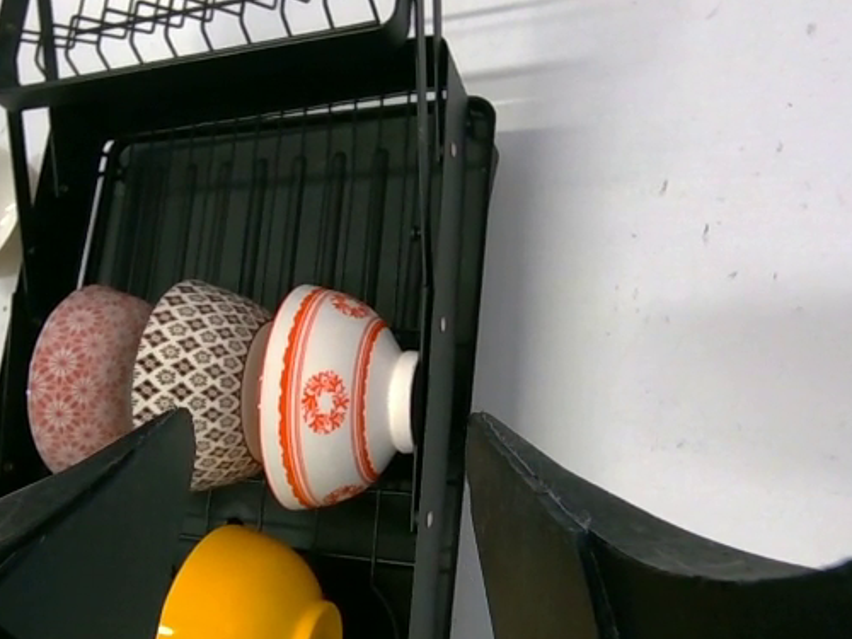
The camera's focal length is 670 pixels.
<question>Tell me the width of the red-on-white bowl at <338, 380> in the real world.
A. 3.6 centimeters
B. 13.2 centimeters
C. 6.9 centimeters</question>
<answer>C</answer>
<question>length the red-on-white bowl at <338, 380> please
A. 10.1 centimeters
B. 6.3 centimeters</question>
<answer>A</answer>
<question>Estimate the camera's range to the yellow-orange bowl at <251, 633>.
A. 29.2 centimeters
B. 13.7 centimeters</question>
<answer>A</answer>
